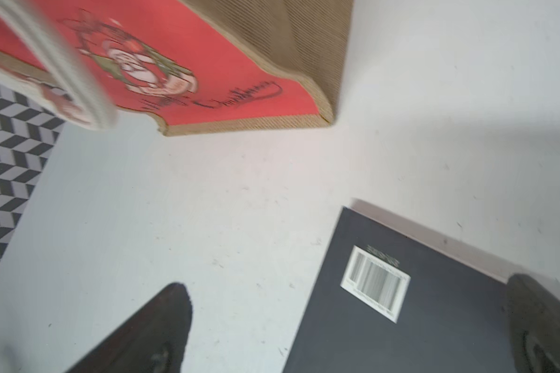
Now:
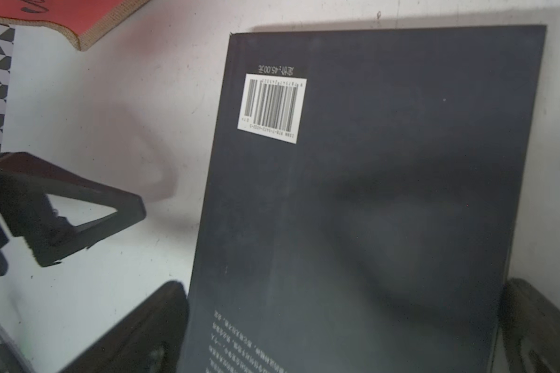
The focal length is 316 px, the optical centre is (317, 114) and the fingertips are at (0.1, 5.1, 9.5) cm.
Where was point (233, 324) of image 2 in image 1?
out of view
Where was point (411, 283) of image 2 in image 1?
out of view
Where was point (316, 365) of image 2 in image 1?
out of view
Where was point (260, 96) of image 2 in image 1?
[366, 270]
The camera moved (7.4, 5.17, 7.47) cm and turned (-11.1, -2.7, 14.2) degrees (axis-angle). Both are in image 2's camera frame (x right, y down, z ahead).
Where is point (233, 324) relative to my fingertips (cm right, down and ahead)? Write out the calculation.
In image 1: out of view, so can't triangulate
Estimated depth ≈ 13.8 cm
Right of the camera ≈ -3.7 cm
Down from the camera ≈ 8.6 cm
From the fingertips = (right, down, depth) − fingertips = (-3.7, 8.6, 13.8) − (0.1, 5.1, 9.5) = (-3.8, 3.5, 4.3) cm
Between the fingers? no
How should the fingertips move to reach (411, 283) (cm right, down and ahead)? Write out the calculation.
In image 1: out of view, so can't triangulate
Estimated depth ≈ 9.7 cm
Right of the camera ≈ 2.9 cm
Down from the camera ≈ 4.8 cm
From the fingertips = (right, down, depth) − fingertips = (2.9, 4.8, 9.7) − (0.1, 5.1, 9.5) = (2.8, -0.3, 0.2) cm
Between the fingers? maybe
